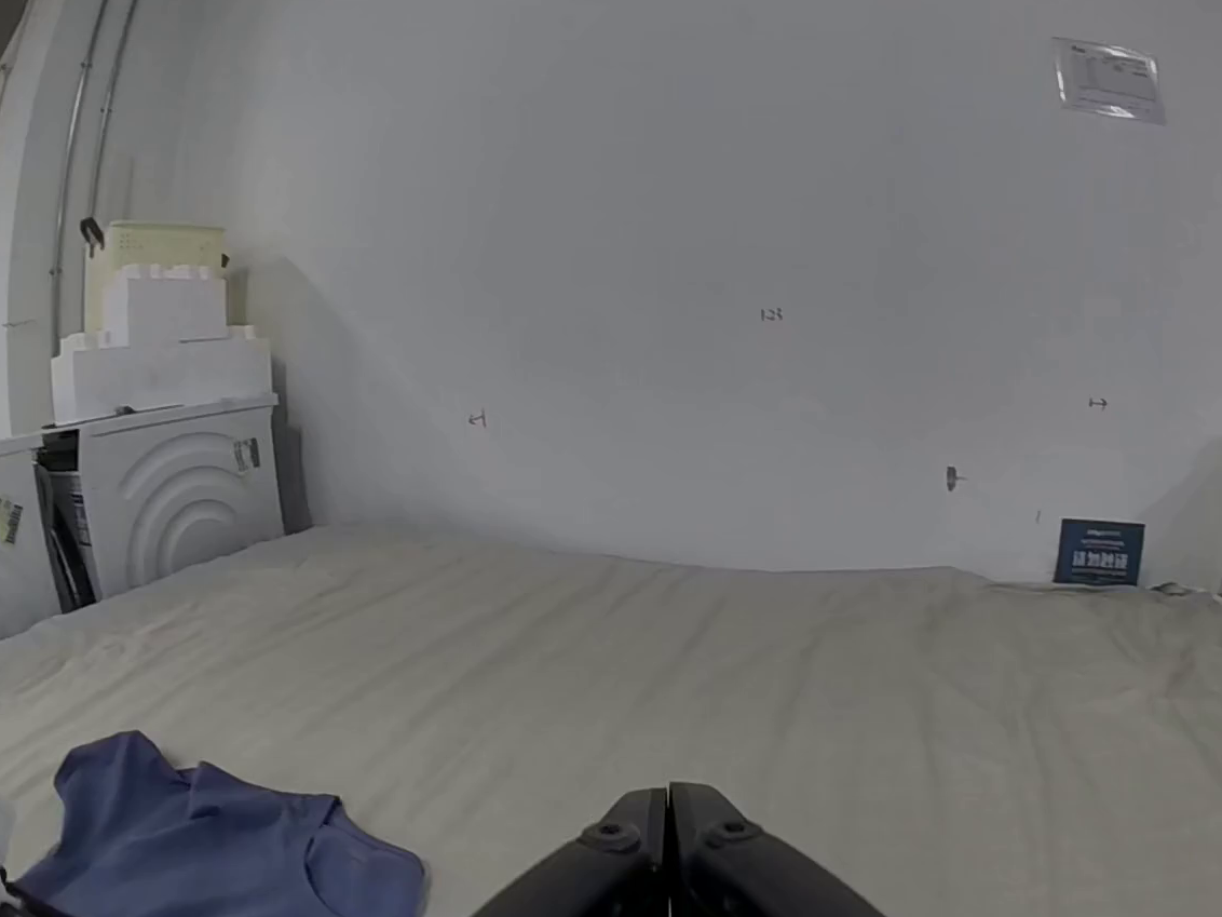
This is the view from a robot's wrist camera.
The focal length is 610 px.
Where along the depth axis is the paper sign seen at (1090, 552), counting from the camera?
Looks like 98.0 cm.
